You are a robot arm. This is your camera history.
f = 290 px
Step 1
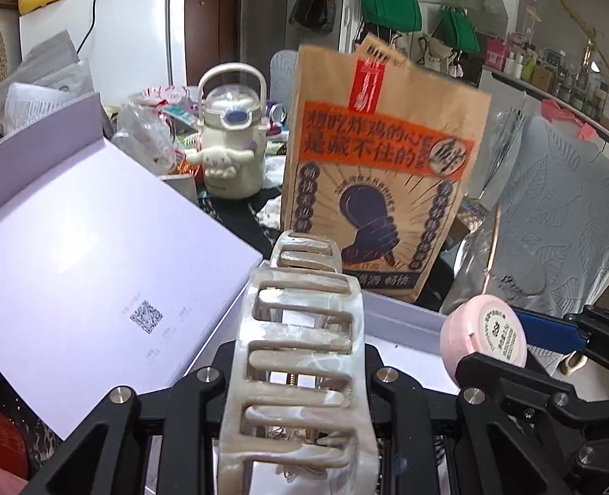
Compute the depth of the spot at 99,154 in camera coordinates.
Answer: 22.9 cm
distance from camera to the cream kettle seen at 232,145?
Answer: 35.6 cm
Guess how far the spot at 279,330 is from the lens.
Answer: 7.3 cm
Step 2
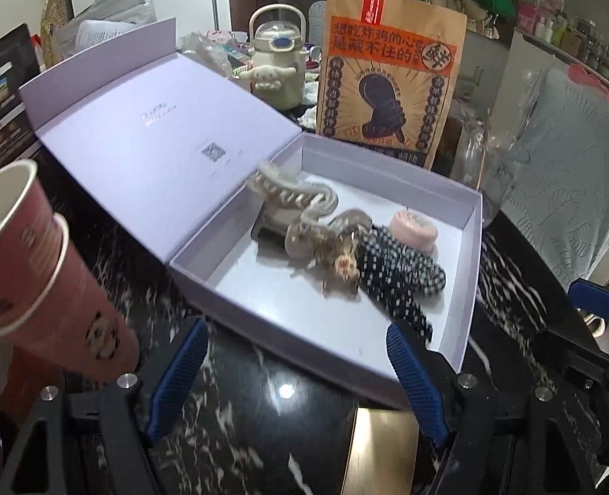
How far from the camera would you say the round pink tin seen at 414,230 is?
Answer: 26.1 cm
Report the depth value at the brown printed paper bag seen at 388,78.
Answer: 26.9 cm
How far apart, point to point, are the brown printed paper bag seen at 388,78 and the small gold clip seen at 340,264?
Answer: 20.8 cm
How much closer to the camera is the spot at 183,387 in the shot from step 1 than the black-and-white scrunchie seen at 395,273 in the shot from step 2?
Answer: 17.7 cm
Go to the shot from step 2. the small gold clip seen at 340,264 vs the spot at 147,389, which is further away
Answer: the small gold clip seen at 340,264
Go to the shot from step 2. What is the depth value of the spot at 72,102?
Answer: 21.3 cm
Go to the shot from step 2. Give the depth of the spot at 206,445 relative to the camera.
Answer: 17.2 cm
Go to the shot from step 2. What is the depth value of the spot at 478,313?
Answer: 24.7 cm
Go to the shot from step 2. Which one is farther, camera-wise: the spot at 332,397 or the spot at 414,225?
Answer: the spot at 414,225
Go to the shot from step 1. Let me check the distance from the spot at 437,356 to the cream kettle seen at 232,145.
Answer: 34.6 cm
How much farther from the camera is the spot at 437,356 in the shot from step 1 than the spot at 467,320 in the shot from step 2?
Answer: 7.3 cm
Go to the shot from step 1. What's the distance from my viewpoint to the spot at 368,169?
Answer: 21.2 cm
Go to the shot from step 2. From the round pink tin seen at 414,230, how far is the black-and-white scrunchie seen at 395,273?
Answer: 4.6 cm
